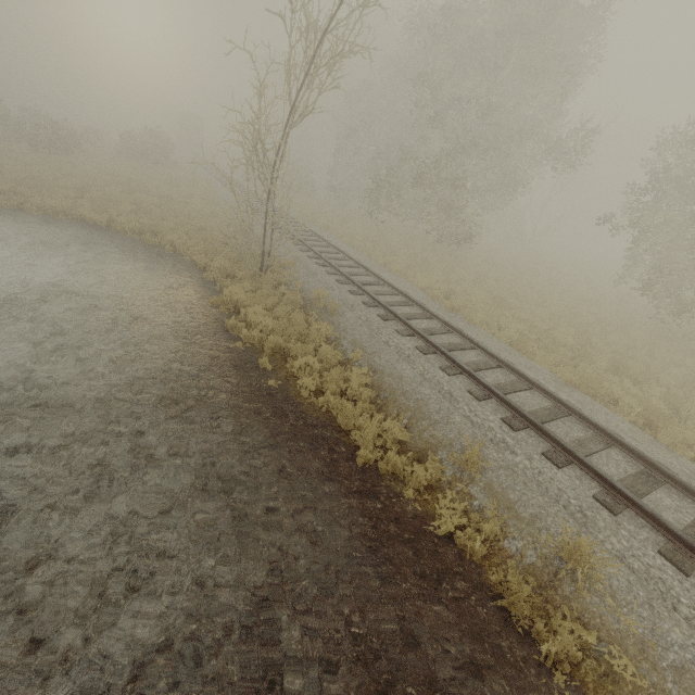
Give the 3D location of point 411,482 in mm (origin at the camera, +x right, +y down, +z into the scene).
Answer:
(1085, 2310, 5938)

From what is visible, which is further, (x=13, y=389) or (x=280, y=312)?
(x=280, y=312)

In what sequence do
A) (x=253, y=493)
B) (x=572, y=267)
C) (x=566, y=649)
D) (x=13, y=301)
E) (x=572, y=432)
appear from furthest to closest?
(x=572, y=267), (x=13, y=301), (x=572, y=432), (x=253, y=493), (x=566, y=649)

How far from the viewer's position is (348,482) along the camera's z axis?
237 inches

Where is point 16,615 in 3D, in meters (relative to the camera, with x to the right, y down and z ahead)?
(-3.56, 2.88, 3.74)

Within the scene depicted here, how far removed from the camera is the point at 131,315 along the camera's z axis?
9.48 metres

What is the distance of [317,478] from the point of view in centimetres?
598

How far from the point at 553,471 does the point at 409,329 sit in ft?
17.2

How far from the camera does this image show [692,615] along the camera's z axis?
4.50 metres

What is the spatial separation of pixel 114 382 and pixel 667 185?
24.7 metres

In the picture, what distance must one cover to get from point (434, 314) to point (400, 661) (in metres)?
9.12

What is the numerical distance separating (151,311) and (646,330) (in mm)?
21196

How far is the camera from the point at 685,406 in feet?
34.2

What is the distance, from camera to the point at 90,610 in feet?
12.7

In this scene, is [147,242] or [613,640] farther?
[147,242]

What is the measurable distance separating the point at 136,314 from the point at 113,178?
20.3 m

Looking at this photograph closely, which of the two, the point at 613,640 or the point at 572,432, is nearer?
the point at 613,640

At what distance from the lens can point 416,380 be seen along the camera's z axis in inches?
327

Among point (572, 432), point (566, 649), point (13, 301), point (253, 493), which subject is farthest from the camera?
point (13, 301)

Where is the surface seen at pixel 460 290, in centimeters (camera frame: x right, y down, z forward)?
(524, -263, 1603)

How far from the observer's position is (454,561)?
5152 mm

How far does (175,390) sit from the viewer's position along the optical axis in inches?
285

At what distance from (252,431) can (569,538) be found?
5.30 metres
